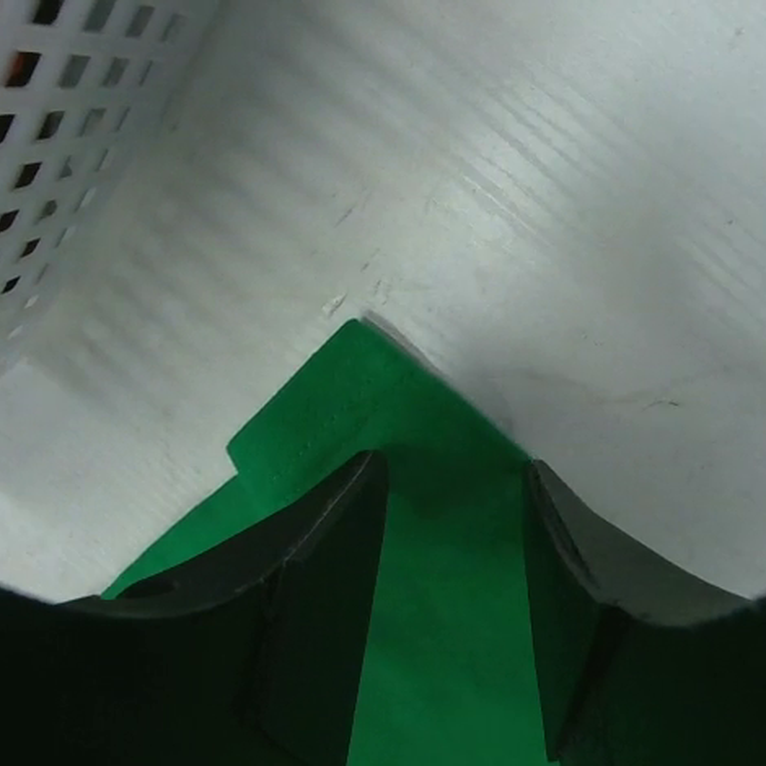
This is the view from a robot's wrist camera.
Input: State the distance between the gripper fingertips and the green cloth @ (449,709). [mm]
Output: roughly 82 mm
